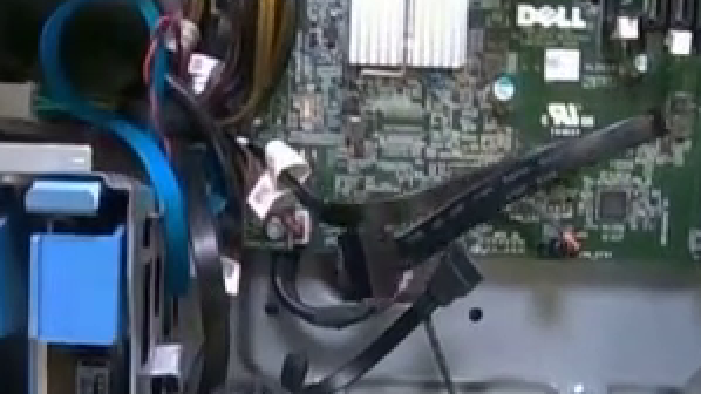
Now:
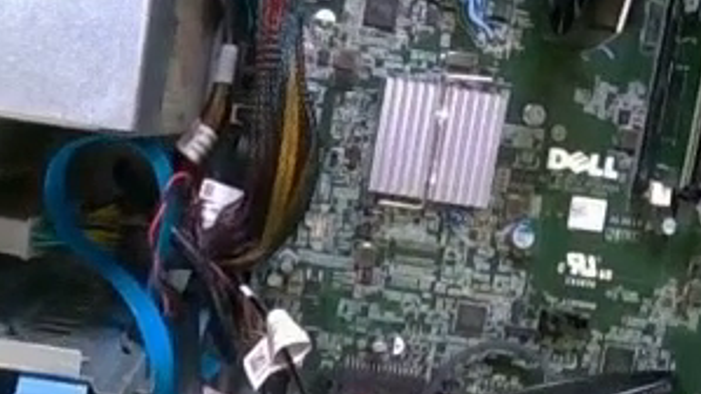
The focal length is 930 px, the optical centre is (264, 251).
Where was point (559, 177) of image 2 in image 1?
[530, 32]
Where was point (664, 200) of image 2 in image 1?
[632, 32]
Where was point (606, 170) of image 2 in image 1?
[573, 20]
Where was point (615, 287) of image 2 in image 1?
[598, 131]
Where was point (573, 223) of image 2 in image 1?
[550, 76]
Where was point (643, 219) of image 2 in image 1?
[616, 63]
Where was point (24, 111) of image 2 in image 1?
out of view
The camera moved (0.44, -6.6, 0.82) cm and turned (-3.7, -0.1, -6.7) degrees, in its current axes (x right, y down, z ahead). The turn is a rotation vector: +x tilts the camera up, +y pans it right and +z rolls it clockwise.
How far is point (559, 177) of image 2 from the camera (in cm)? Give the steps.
Match in image 1: (530, 32)
Lens distortion: small
Without the rotation = (530, 32) rotated by (3.7, 0.1, 6.7) degrees = (564, 1)
Shift in y = 1 − 177 = -176 px
Pixels from centre = 1 − 251 = -250 px
Depth = (focal length × move down − pixels from centre × move ahead) ÷ shift = (930 × (-6.6) − (-250) × 0.82) ÷ (-176) = (-6138 − (-205)) ÷ (-176) = -5933 ÷ (-176) = 33.7 cm
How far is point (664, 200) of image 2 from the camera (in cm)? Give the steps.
Match in image 1: (632, 32)
Lens distortion: small
Without the rotation = (632, 32) rotated by (3.7, 0.1, 6.7) degrees = (667, 13)
Shift in y = 13 − 200 = -187 px
Pixels from centre = 13 − 251 = -238 px
Depth = (focal length × move down − pixels from centre × move ahead) ÷ shift = (930 × (-6.6) − (-238) × 0.82) ÷ (-187) = (-6138 − (-195.16)) ÷ (-187) = -5942.84 ÷ (-187) = 31.8 cm
